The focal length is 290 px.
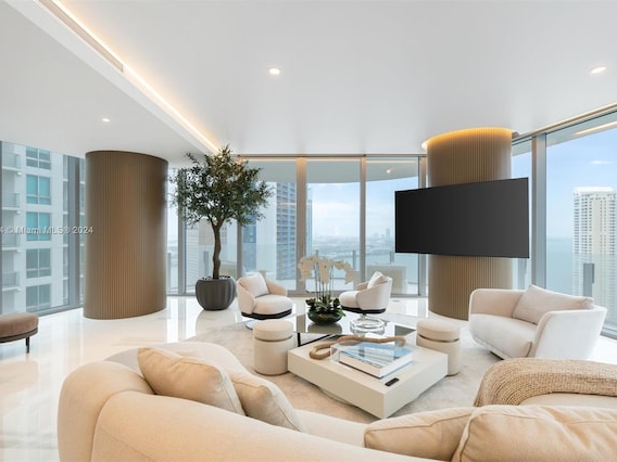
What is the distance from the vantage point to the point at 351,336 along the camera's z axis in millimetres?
2517

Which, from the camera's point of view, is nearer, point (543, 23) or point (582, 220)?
point (543, 23)

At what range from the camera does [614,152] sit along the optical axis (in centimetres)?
385

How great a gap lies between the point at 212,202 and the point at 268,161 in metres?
1.71

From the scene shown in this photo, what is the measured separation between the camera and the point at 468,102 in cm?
344

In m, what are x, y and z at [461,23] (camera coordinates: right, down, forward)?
(1.14, -1.56, 2.19)

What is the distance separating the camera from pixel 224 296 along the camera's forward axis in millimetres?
4783

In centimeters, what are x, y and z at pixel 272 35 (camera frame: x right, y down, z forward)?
(-29, -157, 230)

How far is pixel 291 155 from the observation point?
5834mm

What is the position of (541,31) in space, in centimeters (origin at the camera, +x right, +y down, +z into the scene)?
(181, -155, 229)

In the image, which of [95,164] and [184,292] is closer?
[95,164]

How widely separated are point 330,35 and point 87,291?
4.92m

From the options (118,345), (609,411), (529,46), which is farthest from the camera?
(118,345)

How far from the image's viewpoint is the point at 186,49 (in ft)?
8.02

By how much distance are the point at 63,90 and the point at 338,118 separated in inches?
118

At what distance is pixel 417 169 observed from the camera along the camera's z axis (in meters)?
5.86

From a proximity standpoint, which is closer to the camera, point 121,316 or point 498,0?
point 498,0

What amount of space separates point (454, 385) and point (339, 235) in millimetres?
3789

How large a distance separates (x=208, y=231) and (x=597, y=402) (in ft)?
18.6

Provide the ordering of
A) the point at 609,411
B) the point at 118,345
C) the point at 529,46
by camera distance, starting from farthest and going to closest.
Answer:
the point at 118,345 → the point at 529,46 → the point at 609,411

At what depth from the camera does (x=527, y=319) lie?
3.06 m

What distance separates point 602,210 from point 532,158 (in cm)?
121

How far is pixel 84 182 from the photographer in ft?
16.3
